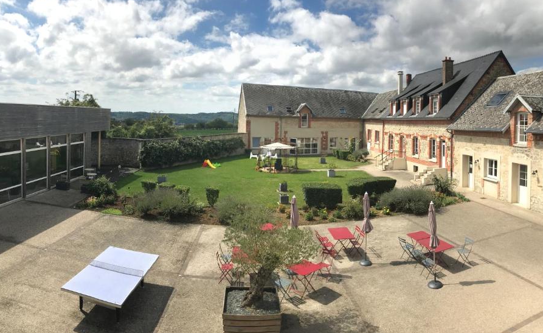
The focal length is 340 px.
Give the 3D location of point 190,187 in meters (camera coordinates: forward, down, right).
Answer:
(19.56, 1.19, -4.68)

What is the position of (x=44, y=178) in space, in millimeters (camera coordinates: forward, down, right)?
(16357, 568, -11131)

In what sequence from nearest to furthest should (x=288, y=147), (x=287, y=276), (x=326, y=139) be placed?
(x=287, y=276) < (x=288, y=147) < (x=326, y=139)

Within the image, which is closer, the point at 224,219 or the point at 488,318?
the point at 488,318

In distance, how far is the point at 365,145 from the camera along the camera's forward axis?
38.2 m

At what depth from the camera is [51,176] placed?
16857 millimetres

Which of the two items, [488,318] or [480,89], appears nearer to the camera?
[488,318]

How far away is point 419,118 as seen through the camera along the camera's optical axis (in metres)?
24.7

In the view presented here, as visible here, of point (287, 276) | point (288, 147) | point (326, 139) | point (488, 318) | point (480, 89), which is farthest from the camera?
point (326, 139)

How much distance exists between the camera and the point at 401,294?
331 inches

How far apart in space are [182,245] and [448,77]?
22.6 meters

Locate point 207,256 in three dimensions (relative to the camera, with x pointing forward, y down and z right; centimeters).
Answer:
(1050, 277, -199)

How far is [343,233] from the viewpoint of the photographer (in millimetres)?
10841

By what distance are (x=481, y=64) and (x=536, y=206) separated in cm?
1168

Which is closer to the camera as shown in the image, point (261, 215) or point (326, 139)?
point (261, 215)

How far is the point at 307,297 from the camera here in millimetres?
8335

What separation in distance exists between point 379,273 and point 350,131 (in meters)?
30.6

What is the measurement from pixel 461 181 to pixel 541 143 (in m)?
5.62

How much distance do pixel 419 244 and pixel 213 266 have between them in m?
6.54

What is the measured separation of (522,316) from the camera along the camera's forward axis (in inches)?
293

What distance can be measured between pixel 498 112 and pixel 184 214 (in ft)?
54.4

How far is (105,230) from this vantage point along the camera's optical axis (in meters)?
11.9

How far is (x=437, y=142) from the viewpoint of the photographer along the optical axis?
22801 mm
